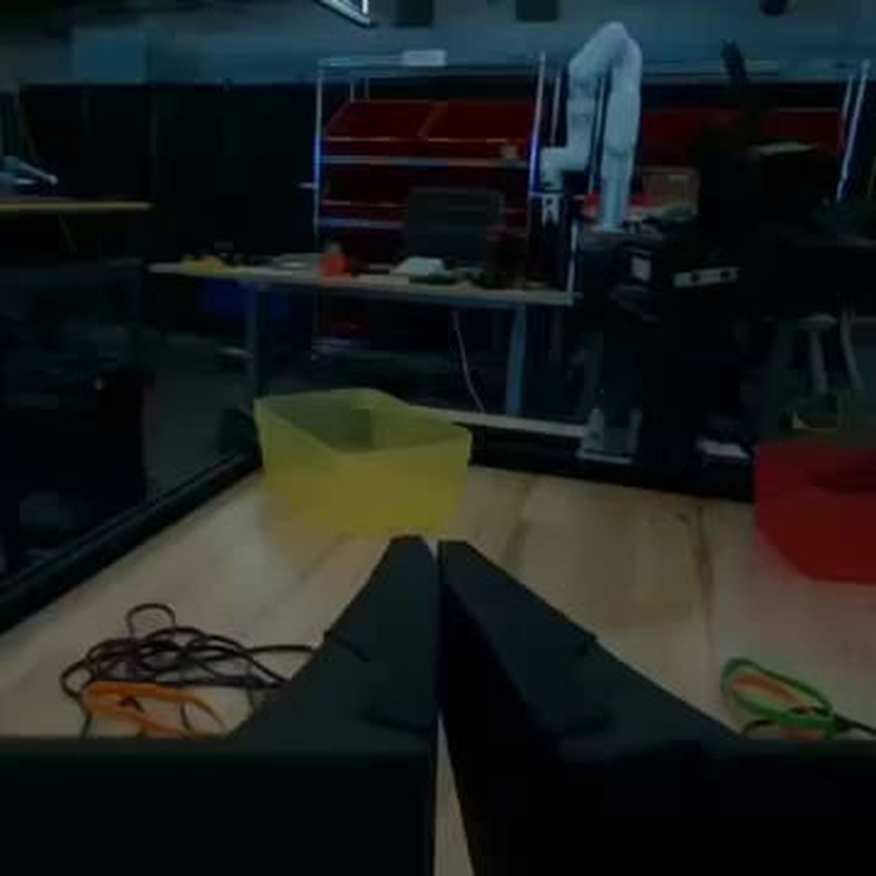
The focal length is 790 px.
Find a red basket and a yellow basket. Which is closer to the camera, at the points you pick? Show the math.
Red basket: pixel (874, 514), depth ≈ 53.3 cm
Yellow basket: pixel (361, 458), depth ≈ 60.0 cm
Depths: 53.3 < 60.0
Answer: red basket
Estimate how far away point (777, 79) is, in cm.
373.0
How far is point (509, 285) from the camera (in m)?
2.680
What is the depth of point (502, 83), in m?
3.477
